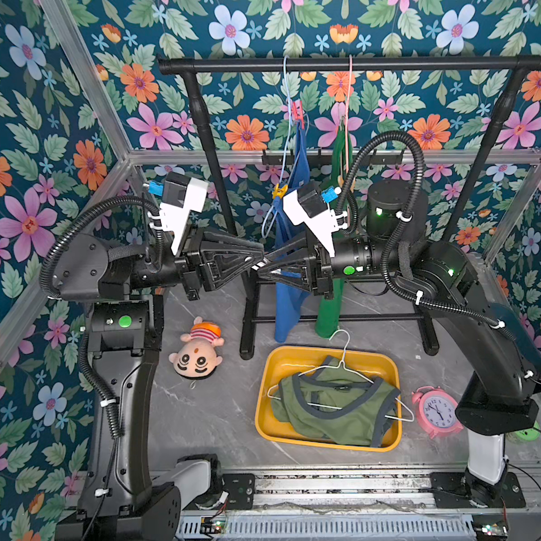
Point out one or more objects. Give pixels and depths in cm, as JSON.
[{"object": "pink clothespin on blue top", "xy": [297, 106], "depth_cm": 85.7}]
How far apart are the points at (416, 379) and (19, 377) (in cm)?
91.2
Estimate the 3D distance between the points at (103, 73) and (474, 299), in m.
0.968
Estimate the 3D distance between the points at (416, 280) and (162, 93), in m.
0.818
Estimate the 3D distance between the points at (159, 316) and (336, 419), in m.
0.515
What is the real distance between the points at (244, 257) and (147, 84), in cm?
68.0
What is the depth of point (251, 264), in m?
0.440
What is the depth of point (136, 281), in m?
0.421
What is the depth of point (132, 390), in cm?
39.6
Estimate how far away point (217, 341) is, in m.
0.945
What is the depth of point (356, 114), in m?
0.872
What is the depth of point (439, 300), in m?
0.403
